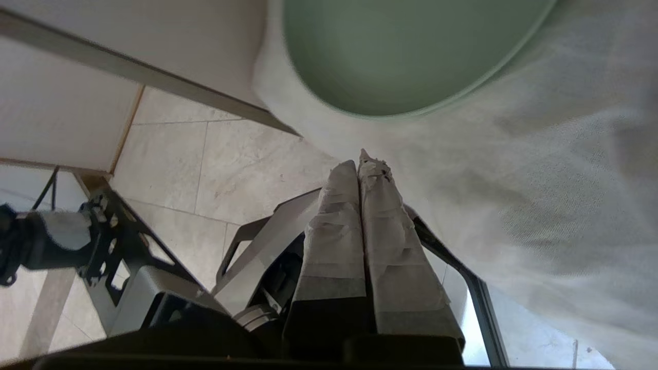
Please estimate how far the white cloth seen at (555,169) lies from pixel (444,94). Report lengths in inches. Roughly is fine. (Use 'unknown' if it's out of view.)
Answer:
3
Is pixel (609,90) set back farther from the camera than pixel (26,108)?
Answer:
No.
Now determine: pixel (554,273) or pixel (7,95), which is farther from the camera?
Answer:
pixel (7,95)
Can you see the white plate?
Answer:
No.
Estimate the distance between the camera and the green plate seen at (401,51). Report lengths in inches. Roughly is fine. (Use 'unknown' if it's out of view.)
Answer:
9
